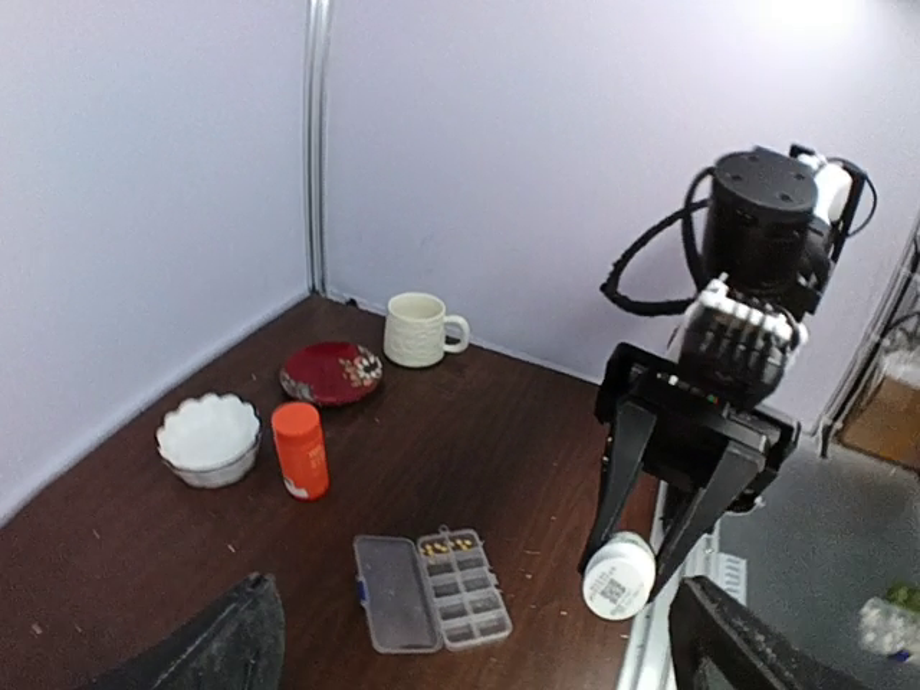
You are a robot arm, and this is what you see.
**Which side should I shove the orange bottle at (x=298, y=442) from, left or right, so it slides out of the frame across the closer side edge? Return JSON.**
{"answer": "right"}

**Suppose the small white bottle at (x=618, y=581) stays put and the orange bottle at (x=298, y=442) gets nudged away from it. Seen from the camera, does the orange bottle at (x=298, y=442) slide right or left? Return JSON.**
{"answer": "left"}

